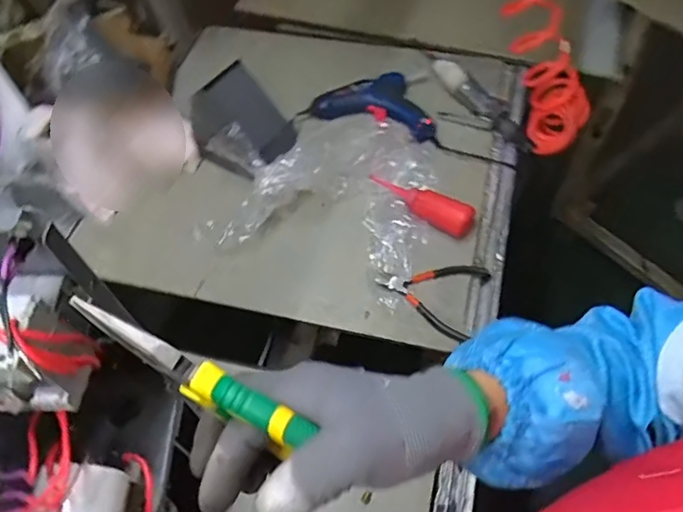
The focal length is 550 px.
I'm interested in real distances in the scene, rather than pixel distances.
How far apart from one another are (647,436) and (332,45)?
98.9 cm

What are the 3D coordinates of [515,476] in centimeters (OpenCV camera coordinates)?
(10.7, 13.6, 33.7)

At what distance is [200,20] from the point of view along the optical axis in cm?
201.5

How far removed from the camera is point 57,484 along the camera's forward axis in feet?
1.14

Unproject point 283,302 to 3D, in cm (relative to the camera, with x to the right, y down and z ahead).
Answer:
(-8.0, 6.4, 75.8)

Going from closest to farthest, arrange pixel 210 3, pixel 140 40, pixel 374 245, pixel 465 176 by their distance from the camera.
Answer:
pixel 374 245, pixel 465 176, pixel 140 40, pixel 210 3

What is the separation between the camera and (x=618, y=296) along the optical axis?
1.60 m

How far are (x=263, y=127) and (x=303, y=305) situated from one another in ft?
1.20

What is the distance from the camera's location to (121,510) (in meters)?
0.41

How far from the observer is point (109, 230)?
0.80m

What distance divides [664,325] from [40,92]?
39.87 inches

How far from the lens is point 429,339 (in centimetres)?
72.9

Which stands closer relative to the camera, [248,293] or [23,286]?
[23,286]

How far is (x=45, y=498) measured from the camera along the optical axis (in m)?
0.34

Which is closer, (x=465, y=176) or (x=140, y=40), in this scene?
(x=465, y=176)

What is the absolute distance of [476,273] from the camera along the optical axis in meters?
0.78

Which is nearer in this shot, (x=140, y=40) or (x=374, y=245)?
(x=374, y=245)

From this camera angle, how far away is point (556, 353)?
0.33 m

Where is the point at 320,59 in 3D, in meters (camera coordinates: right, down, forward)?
(-0.044, -0.413, 1.151)

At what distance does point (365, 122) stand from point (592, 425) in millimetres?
619

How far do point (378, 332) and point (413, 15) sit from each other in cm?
113.7

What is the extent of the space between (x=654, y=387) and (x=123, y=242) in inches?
27.27

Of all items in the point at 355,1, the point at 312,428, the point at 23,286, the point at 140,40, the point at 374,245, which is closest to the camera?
the point at 312,428
